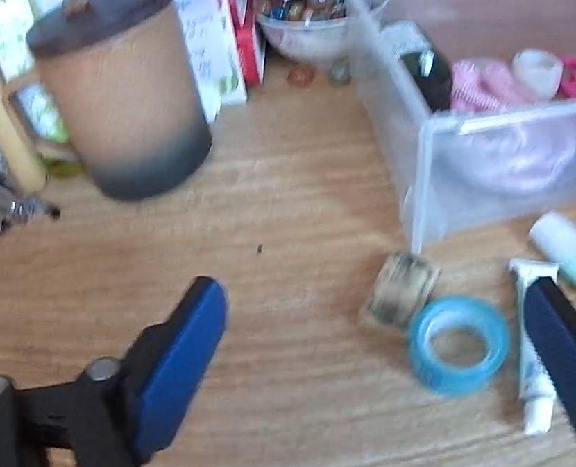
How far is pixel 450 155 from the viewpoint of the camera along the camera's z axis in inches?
6.01

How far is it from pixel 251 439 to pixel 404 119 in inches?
5.71

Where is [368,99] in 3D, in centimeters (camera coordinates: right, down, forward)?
(4.9, -8.4, 25.5)

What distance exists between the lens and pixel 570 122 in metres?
0.144

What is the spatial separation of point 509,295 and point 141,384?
16.3 cm

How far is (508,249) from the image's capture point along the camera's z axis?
0.190m

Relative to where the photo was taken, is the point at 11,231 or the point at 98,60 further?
the point at 11,231

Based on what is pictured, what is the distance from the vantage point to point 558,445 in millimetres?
126

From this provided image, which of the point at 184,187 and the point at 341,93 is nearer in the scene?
the point at 184,187

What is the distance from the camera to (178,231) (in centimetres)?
23.4

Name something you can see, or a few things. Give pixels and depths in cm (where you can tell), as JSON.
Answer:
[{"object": "dark bottle", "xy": [427, 68], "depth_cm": 20.6}, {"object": "white tube", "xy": [528, 355]}, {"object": "brown lidded mug", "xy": [125, 89], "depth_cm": 19.6}, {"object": "blue tape roll", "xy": [459, 345], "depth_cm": 16.5}, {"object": "bead bowl", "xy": [305, 26], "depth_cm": 26.9}]

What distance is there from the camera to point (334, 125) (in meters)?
0.274

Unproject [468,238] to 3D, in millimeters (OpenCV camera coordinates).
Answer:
(89, 4, 199)

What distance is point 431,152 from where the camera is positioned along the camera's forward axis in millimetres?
150

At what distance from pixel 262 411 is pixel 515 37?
1.003ft

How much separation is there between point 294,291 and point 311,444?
2.86 inches

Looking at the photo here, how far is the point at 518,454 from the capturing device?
130mm

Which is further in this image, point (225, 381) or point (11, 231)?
point (11, 231)
